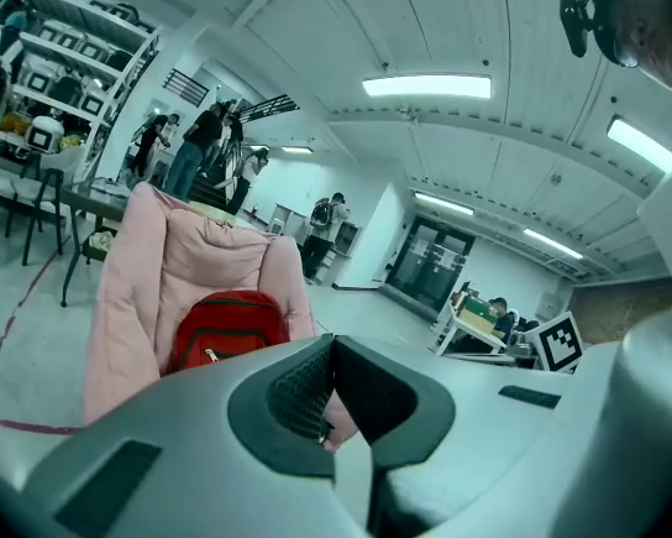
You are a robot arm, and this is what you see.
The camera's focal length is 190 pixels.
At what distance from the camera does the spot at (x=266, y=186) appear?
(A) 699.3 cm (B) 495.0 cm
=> (B) 495.0 cm
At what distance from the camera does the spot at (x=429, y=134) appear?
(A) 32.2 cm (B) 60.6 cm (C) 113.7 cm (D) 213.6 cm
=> (D) 213.6 cm
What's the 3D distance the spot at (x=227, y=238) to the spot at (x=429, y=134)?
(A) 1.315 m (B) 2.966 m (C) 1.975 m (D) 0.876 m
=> (B) 2.966 m
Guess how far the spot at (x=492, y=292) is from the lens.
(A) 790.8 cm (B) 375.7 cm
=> (B) 375.7 cm
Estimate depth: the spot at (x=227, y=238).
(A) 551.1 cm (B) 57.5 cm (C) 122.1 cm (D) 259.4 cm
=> (B) 57.5 cm
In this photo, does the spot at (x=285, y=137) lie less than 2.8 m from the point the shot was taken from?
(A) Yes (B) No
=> (B) No
